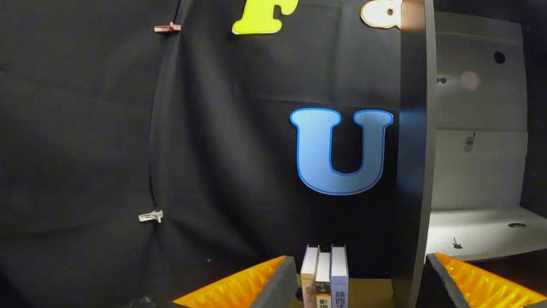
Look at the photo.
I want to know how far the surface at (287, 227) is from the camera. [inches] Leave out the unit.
35.1

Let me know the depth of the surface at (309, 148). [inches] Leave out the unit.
33.2

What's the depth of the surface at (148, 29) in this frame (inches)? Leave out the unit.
30.8

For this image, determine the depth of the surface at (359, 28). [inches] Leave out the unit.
31.3

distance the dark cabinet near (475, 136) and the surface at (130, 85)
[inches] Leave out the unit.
40.1

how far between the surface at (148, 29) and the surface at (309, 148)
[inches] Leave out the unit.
28.7

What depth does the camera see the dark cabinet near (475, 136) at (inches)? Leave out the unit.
21.2

